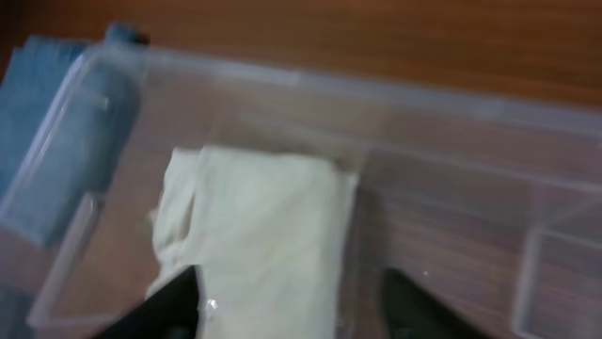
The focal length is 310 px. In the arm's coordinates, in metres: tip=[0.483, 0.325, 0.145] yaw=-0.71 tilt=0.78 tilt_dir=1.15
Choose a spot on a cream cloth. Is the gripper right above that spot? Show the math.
Cream cloth: at (251, 222)
Going straight down, the gripper lands at: (352, 272)
Offset right in the picture ≈ -0.051 m
Offset up in the picture ≈ 0.030 m
Picture right, in the arm's axes = (cos(yaw), sin(yaw)) = (cos(-0.71), sin(-0.71)) = (0.758, -0.652)
Picture up, in the arm's axes = (-sin(yaw), cos(yaw)) = (0.652, 0.758)
Move = offset right · picture right + offset up · picture up = -0.051 · (0.758, -0.652) + 0.030 · (0.652, 0.758) = (-0.019, 0.056) m
New position = tip + move = (0.483, 0.325) + (-0.019, 0.056) = (0.464, 0.381) m
Length of the move = √((-0.019)² + 0.056²) = 0.059 m
Lined up (within 0.02 m)? 0.059 ≥ 0.02, so no
